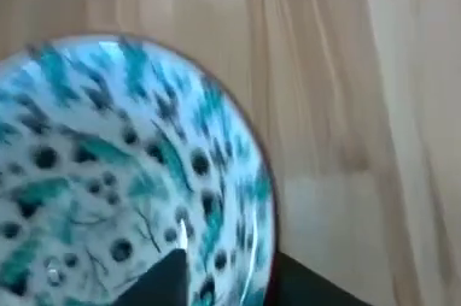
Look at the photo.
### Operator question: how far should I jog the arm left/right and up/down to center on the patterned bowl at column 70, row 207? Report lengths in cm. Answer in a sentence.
Lining the jaws up with the patterned bowl at column 70, row 207 requires a translation of 5.5 cm left and 0.7 cm up.

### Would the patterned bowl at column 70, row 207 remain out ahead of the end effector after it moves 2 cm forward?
Yes.

